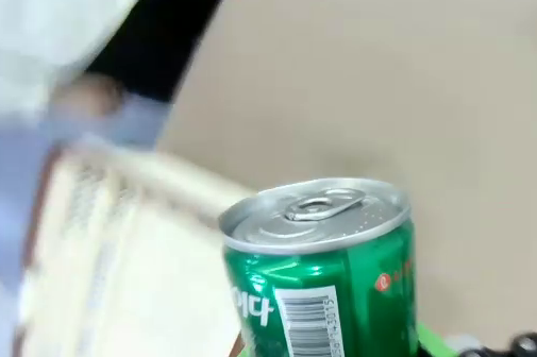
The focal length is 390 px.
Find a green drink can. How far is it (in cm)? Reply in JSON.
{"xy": [320, 258], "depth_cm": 9.1}
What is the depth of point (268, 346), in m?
0.101
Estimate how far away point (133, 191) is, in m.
0.474
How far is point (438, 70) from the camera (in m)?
0.447
